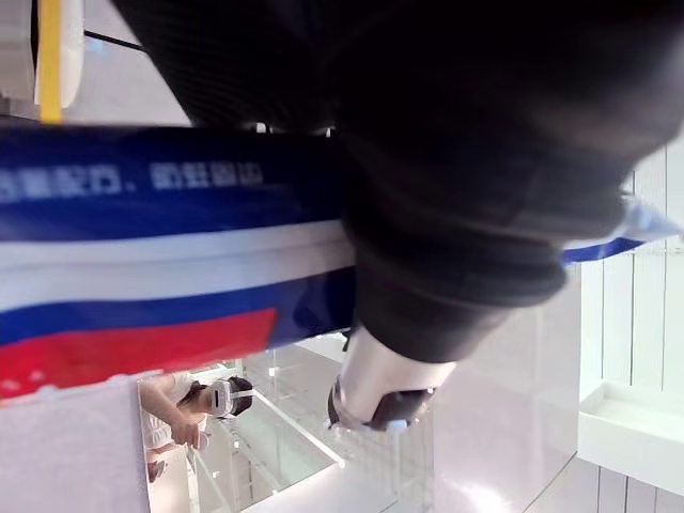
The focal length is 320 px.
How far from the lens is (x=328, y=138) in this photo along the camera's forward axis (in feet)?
0.217

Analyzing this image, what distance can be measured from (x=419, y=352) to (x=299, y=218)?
39mm

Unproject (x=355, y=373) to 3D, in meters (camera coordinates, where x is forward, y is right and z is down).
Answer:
(0.086, 0.002, 0.028)

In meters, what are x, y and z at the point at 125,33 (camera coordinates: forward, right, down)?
(0.369, -0.259, -0.274)

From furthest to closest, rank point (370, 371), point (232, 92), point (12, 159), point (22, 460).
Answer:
1. point (22, 460)
2. point (370, 371)
3. point (232, 92)
4. point (12, 159)

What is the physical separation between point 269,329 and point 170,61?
52 millimetres

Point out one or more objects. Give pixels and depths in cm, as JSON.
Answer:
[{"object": "tube", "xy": [160, 246], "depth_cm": 5.3}]

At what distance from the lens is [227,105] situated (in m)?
0.063

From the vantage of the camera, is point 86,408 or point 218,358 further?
point 86,408

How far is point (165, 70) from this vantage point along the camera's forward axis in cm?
6.0

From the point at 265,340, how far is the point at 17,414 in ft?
1.426

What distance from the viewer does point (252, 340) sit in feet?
0.206

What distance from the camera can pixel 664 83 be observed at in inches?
1.55

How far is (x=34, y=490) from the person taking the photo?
0.333 metres

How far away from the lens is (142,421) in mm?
399

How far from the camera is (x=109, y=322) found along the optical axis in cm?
5.3

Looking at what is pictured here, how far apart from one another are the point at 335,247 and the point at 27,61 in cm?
34.0

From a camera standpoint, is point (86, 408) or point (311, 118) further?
point (86, 408)
